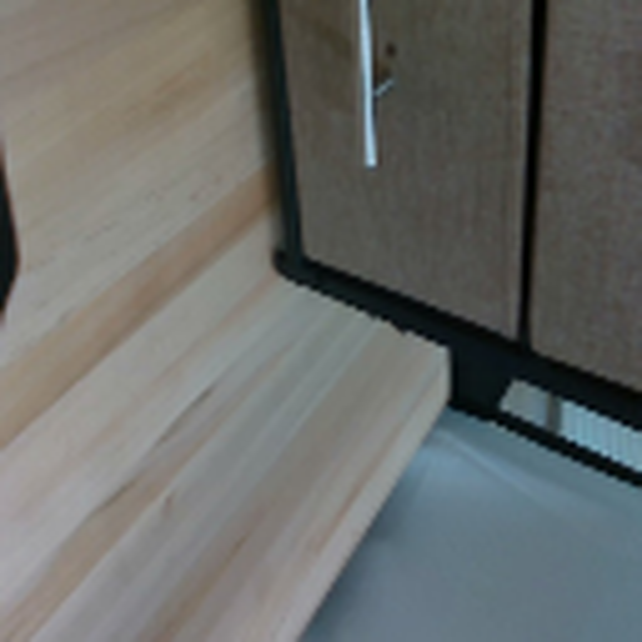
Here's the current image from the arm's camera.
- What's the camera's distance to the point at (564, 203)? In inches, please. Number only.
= 14.8
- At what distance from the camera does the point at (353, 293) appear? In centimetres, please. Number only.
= 51.4
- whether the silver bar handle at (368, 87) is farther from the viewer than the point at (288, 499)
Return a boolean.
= False
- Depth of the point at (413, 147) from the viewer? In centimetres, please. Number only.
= 43.3
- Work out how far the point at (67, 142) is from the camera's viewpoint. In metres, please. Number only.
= 0.401
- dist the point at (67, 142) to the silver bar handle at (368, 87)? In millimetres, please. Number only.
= 200
